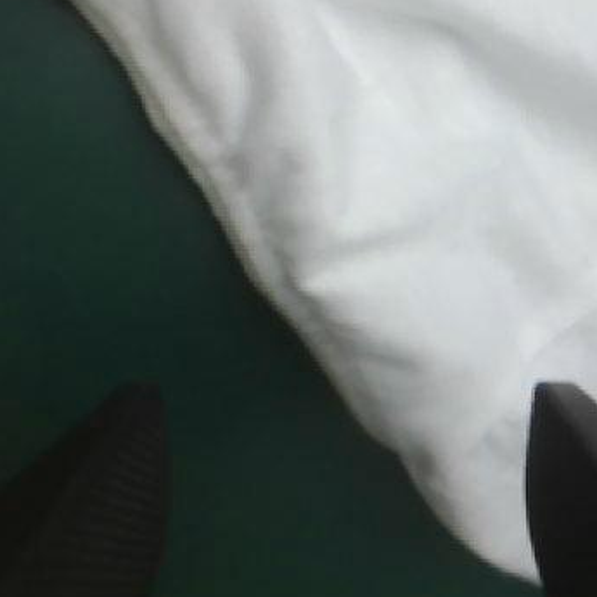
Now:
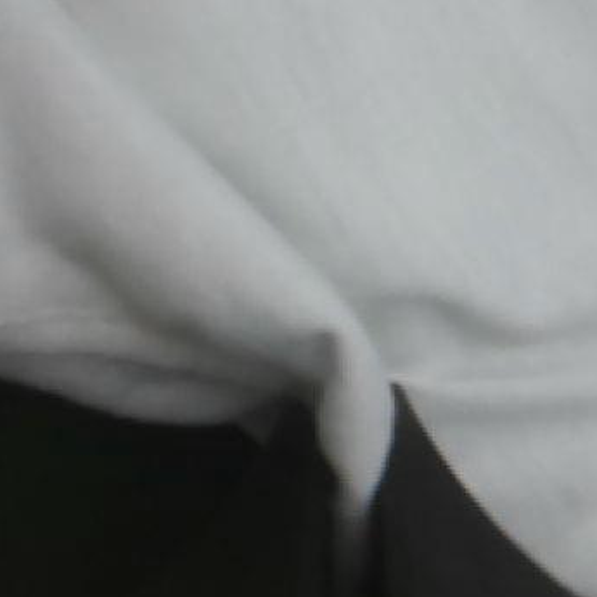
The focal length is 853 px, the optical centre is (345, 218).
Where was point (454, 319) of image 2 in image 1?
[494, 70]
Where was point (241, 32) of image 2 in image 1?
out of view
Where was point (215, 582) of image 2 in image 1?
on the gripper
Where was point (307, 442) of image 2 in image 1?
on the gripper
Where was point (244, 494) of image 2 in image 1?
on the gripper
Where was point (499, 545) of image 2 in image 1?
on the gripper
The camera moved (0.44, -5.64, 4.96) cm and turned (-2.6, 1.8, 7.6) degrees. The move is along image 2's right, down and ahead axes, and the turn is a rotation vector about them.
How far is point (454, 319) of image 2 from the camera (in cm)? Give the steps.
In image 1: (494, 70)
Lens distortion: small
Corrected for the turn = (494, 70) rotated by (2.6, -1.8, -7.6) degrees = (444, 14)
Disparity in y = 14 − 319 = -305 px
Pixels from centre = 14 − 218 = -204 px
Depth = (focal length × move down − pixels from centre × move ahead) ÷ disparity = (853 × (-5.64) − (-204) × 4.96) ÷ (-305) = (-4810.92 − (-1011.84)) ÷ (-305) = -3799.08 ÷ (-305) = 12.5 cm
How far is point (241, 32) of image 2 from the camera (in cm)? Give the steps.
In image 1: out of view, so can't triangulate
Estimated depth ≈ 11.4 cm
